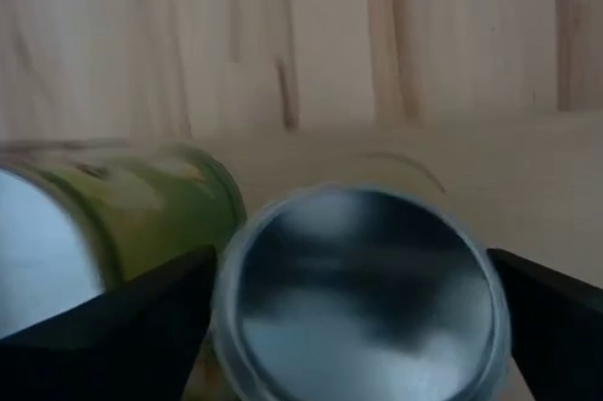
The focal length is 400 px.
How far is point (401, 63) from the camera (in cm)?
21.3
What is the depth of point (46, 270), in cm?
10.4
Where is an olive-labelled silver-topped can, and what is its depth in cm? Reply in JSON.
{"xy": [362, 318], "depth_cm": 8.7}
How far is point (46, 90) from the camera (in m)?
0.259
